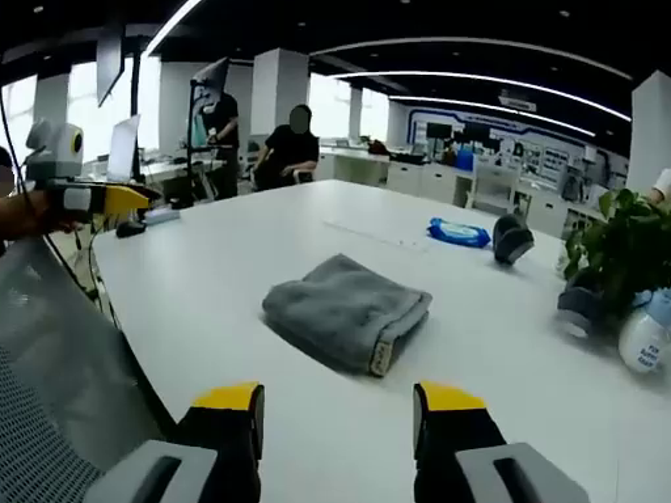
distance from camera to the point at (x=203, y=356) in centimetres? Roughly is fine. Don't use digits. Twenty-nine centimetres
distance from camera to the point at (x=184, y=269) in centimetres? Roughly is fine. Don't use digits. Forty-eight centimetres
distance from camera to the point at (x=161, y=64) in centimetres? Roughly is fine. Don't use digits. Three hundred fourteen centimetres
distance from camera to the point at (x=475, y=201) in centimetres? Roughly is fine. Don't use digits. Two hundred fifty-seven centimetres
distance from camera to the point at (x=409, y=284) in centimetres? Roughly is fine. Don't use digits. Forty-eight centimetres
